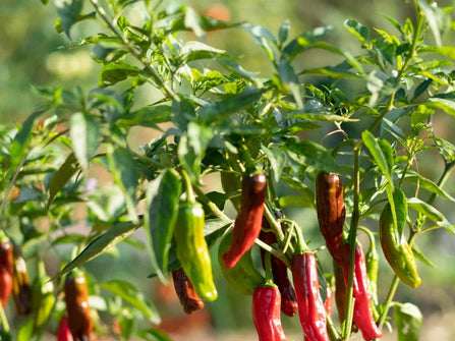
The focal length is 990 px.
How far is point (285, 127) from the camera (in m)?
0.858
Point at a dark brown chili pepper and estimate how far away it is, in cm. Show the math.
Pixel: (247, 218)
Edges: (232, 267), (260, 173)
Span in the image = √((260 - 232)² + (267 - 173)²) = 98 px
Real span ≈ 8.0 cm
Depth = focal length × real span / span in the image = 990 × 8.0 / 98 = 80.8 cm
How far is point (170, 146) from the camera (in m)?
0.868
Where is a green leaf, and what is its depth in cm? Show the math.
Pixel: (162, 218)
Edges: (160, 279), (166, 170)
Span in the image = √((166 - 160)² + (279 - 170)²) = 109 px
Real span ≈ 8.3 cm
Depth = focal length × real span / span in the image = 990 × 8.3 / 109 = 75.4 cm
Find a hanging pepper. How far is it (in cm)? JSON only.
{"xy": [310, 303], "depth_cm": 88.4}
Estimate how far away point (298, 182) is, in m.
0.901
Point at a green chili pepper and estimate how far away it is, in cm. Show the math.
Pixel: (194, 248)
Edges: (184, 201), (206, 300)
Span in the image = √((206 - 184)² + (300 - 201)²) = 101 px
Real span ≈ 8.3 cm
Depth = focal length × real span / span in the image = 990 × 8.3 / 101 = 81.4 cm
